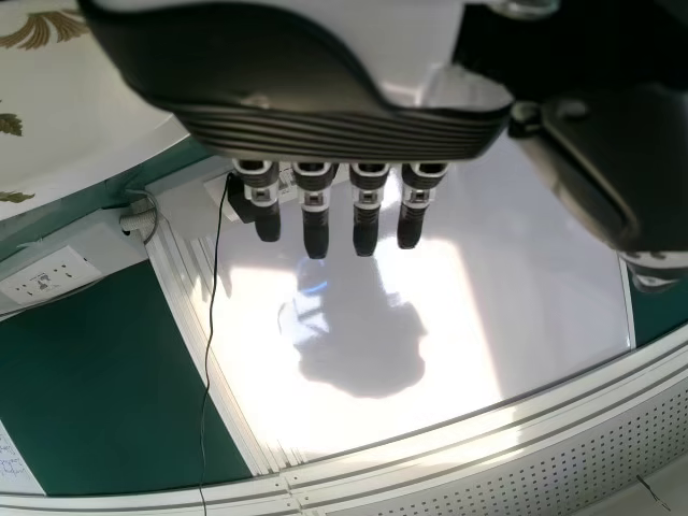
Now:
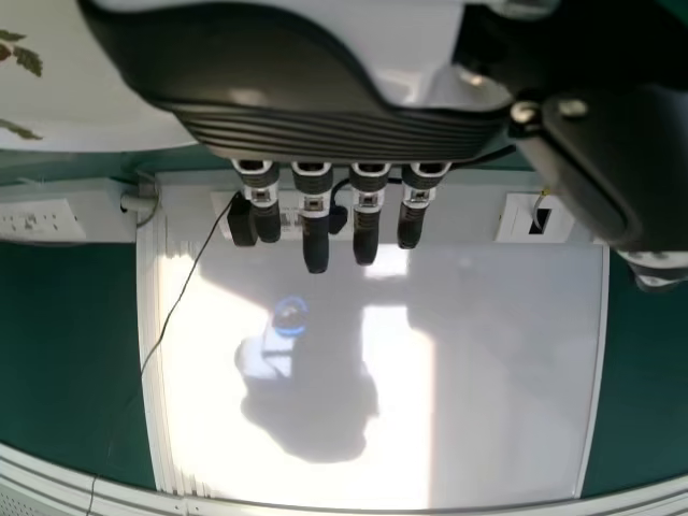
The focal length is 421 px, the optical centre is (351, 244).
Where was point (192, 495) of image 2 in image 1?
[287, 466]
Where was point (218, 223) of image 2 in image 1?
[222, 210]
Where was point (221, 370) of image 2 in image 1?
[272, 343]
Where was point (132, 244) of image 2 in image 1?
[146, 261]
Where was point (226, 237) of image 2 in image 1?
[232, 219]
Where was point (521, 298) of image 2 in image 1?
[522, 181]
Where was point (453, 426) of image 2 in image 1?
[498, 319]
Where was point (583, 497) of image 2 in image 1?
[639, 345]
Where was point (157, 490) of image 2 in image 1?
[254, 476]
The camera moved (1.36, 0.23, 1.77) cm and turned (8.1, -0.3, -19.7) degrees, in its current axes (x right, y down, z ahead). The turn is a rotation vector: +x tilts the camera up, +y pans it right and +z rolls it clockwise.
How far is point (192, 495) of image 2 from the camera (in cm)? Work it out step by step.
In image 1: (287, 466)
Lens distortion: too large to triangulate
Estimated depth ≈ 57.8 cm
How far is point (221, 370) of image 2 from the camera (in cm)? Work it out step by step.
In image 1: (272, 343)
Lens distortion: too large to triangulate
Estimated depth ≈ 58.0 cm
